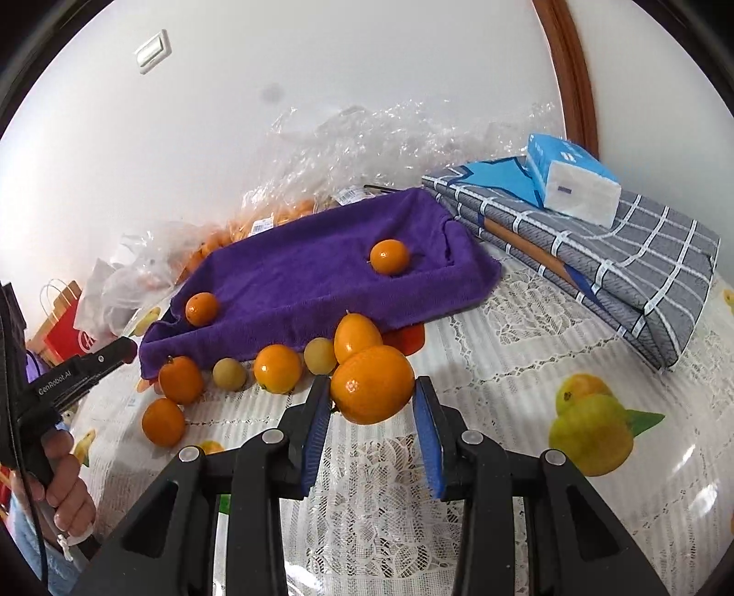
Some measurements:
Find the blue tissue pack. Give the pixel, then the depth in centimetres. (574, 181), 20.4 cm
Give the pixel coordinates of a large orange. (372, 384)
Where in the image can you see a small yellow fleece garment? I can't see the small yellow fleece garment here.
